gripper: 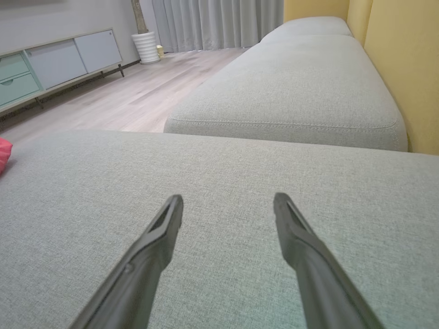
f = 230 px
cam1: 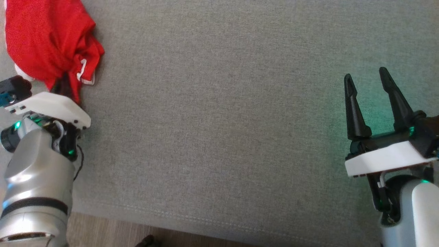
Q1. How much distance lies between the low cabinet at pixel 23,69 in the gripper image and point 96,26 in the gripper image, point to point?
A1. 1.29 meters or so.

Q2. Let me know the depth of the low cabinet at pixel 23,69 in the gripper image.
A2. That's 1.82 meters.

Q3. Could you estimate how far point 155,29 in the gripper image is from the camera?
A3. Roughly 3.87 meters from the viewpoint.

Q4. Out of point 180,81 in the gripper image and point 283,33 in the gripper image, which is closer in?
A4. That's point 283,33 in the gripper image.

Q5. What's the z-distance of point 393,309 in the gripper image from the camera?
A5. Estimated at 0.13 meters.

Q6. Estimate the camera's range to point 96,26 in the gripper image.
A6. Its depth is about 2.77 meters.

